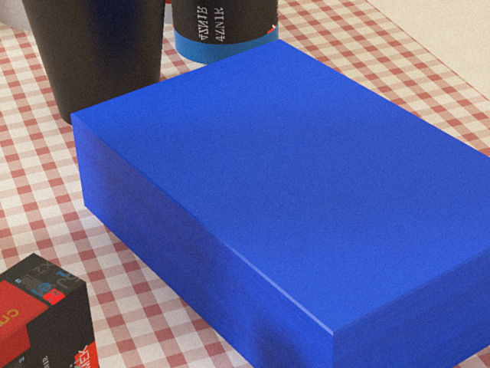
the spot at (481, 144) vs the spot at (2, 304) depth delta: 205 mm
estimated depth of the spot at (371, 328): 370 mm
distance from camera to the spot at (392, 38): 672 mm
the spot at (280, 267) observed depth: 389 mm
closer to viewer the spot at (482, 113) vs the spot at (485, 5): The spot at (482, 113)
